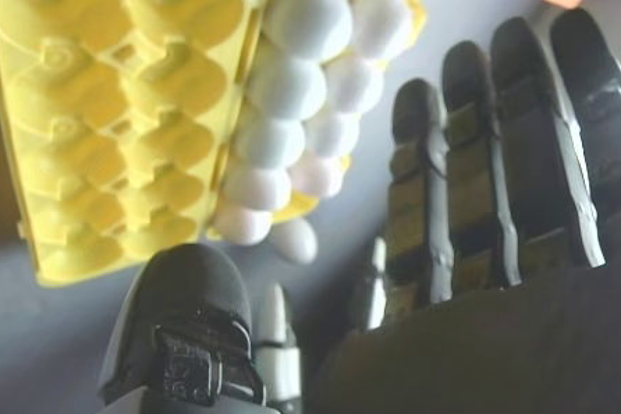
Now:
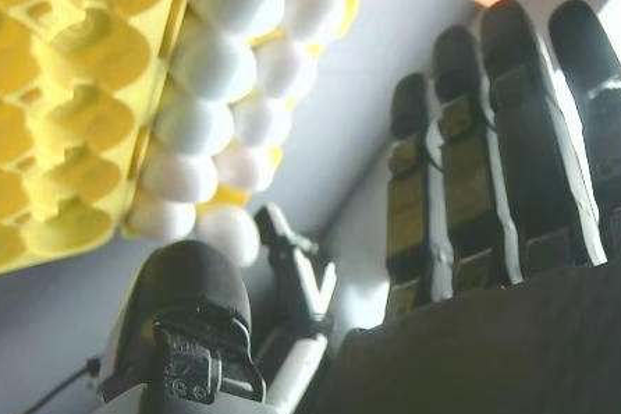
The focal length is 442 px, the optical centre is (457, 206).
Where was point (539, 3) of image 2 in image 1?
out of view
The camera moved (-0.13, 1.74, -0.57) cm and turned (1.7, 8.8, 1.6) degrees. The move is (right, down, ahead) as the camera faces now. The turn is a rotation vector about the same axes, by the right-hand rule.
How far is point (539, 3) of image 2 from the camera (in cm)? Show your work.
Match in image 1: out of view, so can't triangulate
Depth: about 58.5 cm
